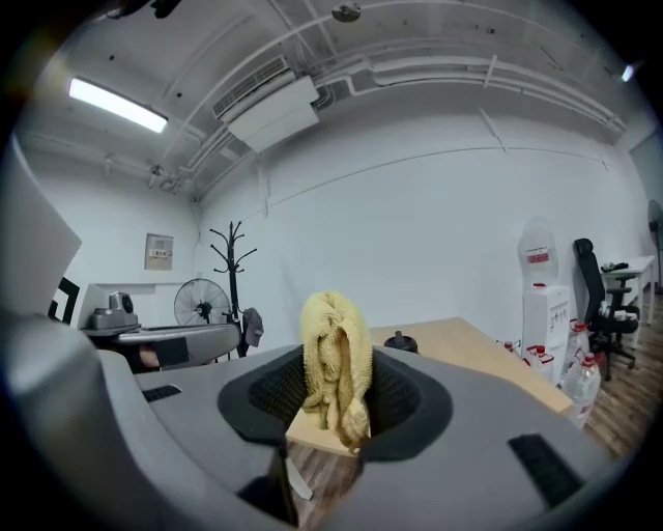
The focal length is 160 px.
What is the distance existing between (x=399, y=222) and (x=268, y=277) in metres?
1.488

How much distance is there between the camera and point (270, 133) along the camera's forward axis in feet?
4.897

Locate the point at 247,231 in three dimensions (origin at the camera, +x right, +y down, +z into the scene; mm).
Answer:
(-1165, -485, 1961)

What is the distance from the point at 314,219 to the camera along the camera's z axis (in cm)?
159.2

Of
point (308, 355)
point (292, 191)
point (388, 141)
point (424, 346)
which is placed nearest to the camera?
point (308, 355)

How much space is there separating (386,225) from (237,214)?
2.074 meters

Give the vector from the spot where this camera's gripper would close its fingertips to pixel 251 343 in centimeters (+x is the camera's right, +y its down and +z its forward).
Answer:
(-62.1, 53.4, 95.9)

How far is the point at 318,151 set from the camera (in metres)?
1.655

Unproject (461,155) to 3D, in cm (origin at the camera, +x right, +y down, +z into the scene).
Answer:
(124.3, -108.7, 107.1)

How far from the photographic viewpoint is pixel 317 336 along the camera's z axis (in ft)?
0.325

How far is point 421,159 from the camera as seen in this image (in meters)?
1.223

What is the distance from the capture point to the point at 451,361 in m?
0.504

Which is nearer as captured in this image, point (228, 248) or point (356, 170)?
point (228, 248)

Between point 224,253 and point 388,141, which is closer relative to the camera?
point 388,141

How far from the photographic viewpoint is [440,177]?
1.152 m

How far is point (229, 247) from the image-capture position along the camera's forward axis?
124.6 centimetres

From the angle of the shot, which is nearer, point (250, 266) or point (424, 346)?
point (424, 346)

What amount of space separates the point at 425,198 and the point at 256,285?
2.031 meters

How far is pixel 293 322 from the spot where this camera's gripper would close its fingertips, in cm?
162.0

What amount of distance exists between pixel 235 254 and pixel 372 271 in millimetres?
1854

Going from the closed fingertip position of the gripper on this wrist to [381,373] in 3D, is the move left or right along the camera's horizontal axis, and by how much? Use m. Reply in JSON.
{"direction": "right", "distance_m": 0.037}

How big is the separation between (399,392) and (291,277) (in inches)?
64.37

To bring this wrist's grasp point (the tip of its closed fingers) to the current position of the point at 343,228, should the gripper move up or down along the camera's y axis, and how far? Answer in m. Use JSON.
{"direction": "up", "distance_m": 0.420}

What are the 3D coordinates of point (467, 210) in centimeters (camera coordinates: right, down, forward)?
(114.8, -49.0, 105.6)

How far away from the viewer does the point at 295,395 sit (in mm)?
90

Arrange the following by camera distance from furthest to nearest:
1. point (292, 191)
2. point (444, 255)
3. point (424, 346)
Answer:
1. point (292, 191)
2. point (444, 255)
3. point (424, 346)

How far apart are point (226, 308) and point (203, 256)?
4.078ft
